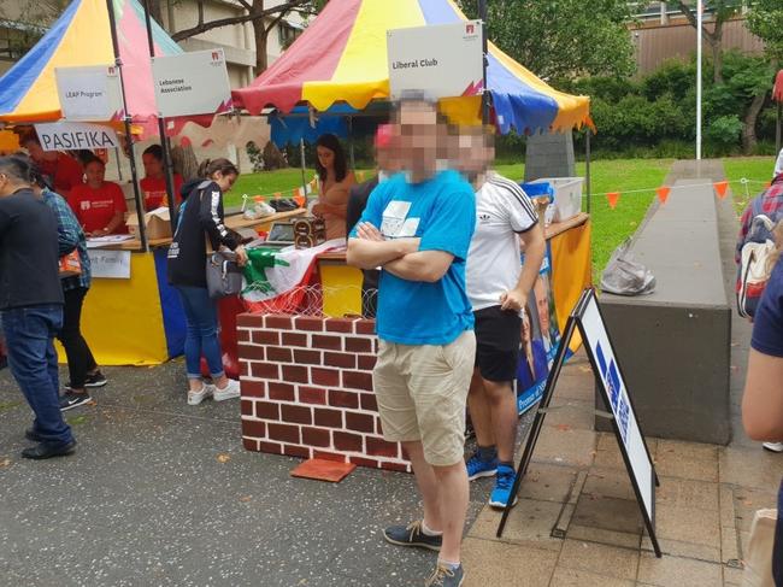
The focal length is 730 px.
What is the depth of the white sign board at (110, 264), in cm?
614.5
